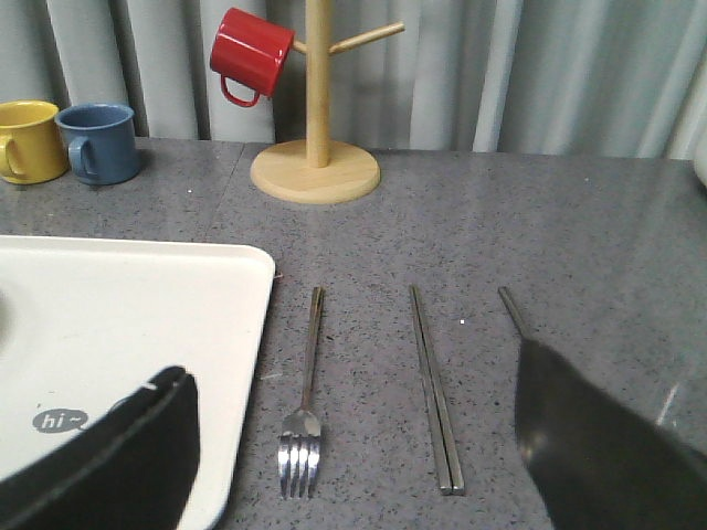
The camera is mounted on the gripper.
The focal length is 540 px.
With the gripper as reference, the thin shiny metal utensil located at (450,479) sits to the right.
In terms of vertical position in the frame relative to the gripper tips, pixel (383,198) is further up.
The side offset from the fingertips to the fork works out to 3.5 cm to the left.
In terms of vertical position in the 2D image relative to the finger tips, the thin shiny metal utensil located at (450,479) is further down.
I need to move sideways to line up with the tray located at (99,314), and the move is 19.4 cm to the left.
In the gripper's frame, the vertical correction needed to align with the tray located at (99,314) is 11.8 cm down.
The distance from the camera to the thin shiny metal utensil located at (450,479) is 31.3 cm.
